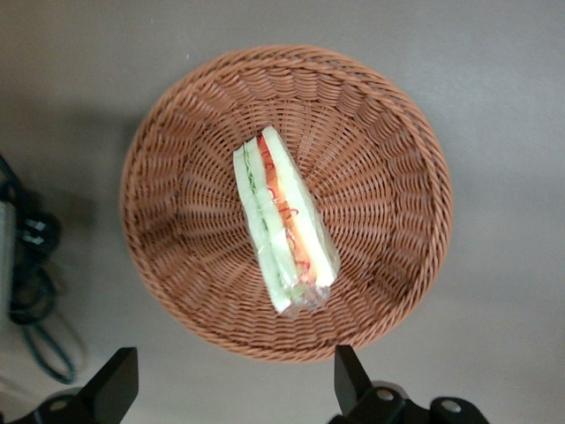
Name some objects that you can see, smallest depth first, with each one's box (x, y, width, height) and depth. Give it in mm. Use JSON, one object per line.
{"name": "wrapped sandwich", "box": [233, 126, 107, 191], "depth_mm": 246}
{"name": "brown wicker basket", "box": [121, 46, 331, 315], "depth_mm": 329}

